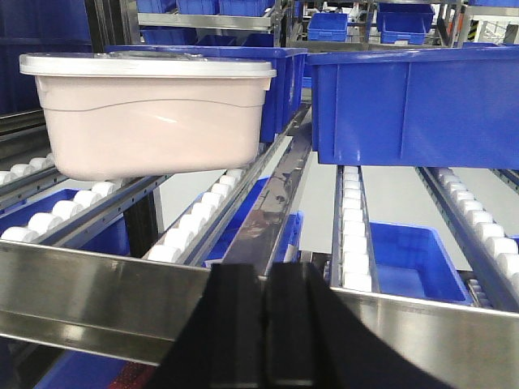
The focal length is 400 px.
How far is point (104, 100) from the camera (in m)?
0.46
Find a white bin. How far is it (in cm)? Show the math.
Pixel: (154, 113)
Opposite edges: (46, 118), (261, 113)
Size in pixels = √((261 - 46)² + (118 - 113)²) = 215 px
Actual size ≈ 27.0 cm
Distance = focal length × actual size / size in pixels = 400 × 27.0 / 215 = 50.2 cm
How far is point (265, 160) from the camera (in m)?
0.67
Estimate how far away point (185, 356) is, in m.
0.08
